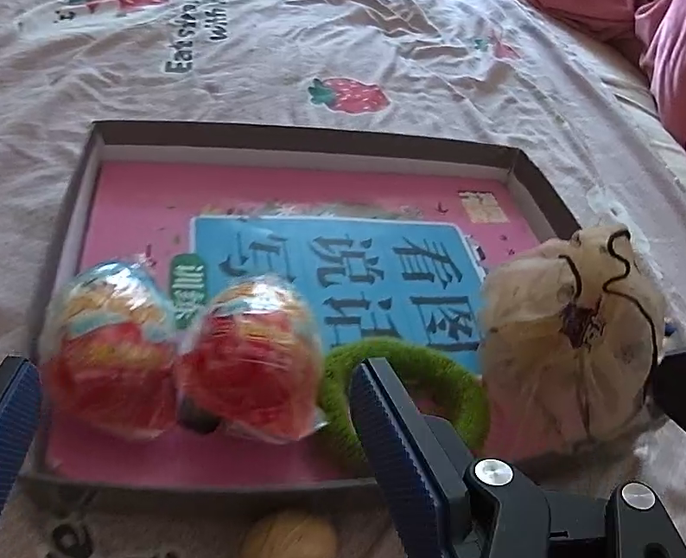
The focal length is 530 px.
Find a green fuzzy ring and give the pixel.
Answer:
(456, 398)

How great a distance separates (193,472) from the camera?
0.636ft

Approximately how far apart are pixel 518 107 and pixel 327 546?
456mm

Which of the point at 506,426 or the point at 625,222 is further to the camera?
the point at 625,222

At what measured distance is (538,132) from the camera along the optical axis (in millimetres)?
478

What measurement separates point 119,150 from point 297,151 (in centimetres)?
11.5

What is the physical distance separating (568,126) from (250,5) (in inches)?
14.12

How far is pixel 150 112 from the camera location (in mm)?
354

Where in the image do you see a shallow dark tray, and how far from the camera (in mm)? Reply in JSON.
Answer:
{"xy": [115, 138], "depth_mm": 300}

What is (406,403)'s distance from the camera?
0.104 metres

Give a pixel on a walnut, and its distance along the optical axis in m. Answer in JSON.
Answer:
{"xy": [289, 554], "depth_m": 0.165}

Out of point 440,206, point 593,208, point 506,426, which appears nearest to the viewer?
point 506,426

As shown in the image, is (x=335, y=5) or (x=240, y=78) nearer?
(x=240, y=78)

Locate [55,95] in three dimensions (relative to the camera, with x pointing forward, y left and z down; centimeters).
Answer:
(32.9, 20.4, -13.3)

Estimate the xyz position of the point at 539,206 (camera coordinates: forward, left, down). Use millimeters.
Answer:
(359, -142, -47)

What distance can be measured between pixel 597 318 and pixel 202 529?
6.79 inches

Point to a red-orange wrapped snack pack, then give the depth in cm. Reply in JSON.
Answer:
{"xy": [184, 363], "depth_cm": 18.7}

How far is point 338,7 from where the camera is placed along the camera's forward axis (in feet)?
1.875

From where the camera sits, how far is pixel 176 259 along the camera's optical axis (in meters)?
0.268

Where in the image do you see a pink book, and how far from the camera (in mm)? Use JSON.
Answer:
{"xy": [141, 195], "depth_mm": 293}

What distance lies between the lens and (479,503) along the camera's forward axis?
80 mm

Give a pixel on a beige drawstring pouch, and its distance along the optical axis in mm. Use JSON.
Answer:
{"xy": [573, 324], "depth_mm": 206}

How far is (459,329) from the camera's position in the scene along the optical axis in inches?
11.08
